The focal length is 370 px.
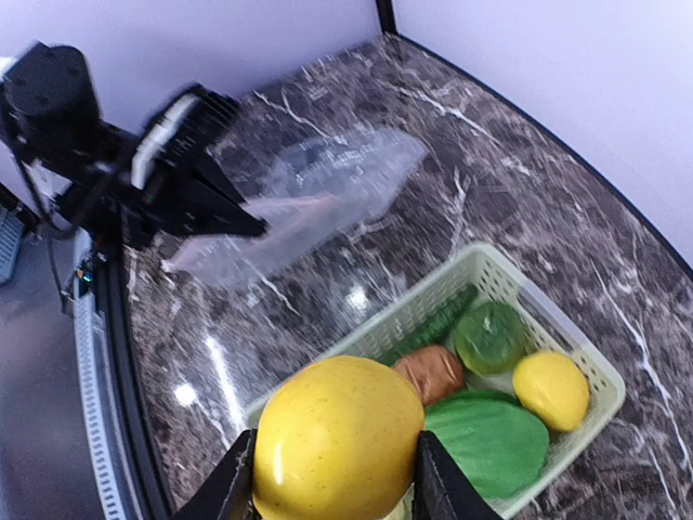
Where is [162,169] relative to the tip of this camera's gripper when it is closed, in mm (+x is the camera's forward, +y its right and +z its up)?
(150, -126, 118)

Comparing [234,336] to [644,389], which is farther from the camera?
[234,336]

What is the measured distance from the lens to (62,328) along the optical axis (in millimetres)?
531

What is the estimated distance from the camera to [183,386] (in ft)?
1.410

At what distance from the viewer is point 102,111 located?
64.1 cm

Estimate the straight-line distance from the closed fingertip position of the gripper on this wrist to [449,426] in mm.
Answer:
227

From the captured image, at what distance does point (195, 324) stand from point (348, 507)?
1.461 feet

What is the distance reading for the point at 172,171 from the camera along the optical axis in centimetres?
24.7

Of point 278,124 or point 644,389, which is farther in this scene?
point 278,124

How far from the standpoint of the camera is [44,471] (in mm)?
396

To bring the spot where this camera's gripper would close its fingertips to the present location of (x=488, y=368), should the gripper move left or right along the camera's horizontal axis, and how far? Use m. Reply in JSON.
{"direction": "right", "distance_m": 0.143}

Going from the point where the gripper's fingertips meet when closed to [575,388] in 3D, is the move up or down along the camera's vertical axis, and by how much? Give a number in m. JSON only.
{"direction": "down", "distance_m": 0.062}

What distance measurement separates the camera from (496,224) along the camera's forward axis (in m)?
0.444

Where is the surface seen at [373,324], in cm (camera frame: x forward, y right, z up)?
(32.9, 3.3, -5.7)

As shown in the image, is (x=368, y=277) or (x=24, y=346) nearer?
(x=368, y=277)

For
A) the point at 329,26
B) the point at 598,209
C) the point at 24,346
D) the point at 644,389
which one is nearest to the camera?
the point at 644,389

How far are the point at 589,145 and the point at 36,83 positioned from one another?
2.125 feet

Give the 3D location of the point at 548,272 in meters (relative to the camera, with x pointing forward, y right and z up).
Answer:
(0.395, 0.254, -0.014)

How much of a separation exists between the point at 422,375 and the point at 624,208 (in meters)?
0.380

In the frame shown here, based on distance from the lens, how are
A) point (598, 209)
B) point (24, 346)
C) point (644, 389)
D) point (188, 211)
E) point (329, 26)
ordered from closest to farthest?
1. point (188, 211)
2. point (644, 389)
3. point (598, 209)
4. point (24, 346)
5. point (329, 26)

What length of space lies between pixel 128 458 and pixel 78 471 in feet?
0.358

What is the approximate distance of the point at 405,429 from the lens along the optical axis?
87mm

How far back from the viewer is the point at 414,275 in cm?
43.7

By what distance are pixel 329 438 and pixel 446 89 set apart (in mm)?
663

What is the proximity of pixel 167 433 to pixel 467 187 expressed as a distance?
51.2 centimetres

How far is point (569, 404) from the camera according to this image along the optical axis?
10.52 inches

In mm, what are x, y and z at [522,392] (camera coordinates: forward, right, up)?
(298, 171, -121)
